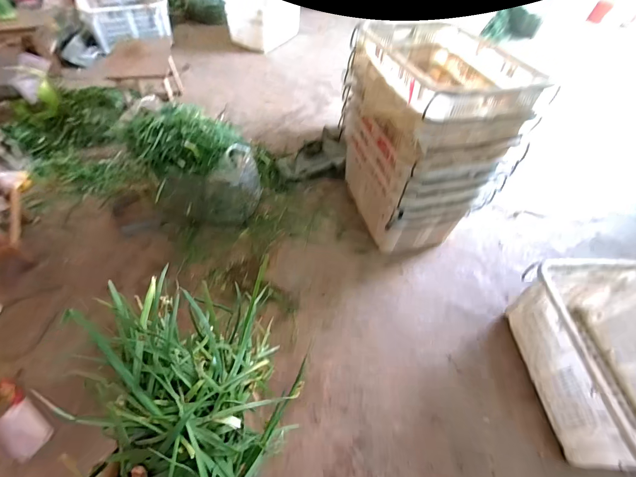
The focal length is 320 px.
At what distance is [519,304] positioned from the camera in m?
1.238

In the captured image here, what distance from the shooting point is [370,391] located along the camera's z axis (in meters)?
1.151

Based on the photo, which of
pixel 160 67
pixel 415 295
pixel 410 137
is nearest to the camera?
pixel 410 137

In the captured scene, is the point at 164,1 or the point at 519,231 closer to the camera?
the point at 519,231

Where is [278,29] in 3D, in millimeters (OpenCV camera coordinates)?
(-294, -1569, 2392)

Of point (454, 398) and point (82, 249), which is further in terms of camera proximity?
point (82, 249)

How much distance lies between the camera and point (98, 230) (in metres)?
1.484

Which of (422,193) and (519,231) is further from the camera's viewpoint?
(519,231)

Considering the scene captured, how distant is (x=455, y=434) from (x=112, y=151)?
2044 millimetres

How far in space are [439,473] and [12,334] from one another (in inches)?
63.34

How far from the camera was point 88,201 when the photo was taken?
1565 millimetres

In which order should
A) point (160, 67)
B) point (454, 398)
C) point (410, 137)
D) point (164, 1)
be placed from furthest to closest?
point (164, 1)
point (160, 67)
point (454, 398)
point (410, 137)

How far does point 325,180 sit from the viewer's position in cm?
170.9

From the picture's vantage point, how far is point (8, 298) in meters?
1.245

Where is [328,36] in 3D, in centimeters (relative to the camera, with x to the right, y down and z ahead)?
(8.1, -156.1, 245.7)

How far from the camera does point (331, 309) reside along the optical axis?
1331 millimetres

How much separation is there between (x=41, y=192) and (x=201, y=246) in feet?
2.901

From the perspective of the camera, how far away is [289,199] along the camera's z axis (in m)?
1.662

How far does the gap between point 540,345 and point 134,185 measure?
1.855 meters

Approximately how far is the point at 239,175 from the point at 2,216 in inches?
40.65

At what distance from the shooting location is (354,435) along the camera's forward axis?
1072 mm

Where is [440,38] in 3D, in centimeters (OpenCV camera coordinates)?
(49.9, -81.6, 129.8)

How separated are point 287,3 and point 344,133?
1522 mm
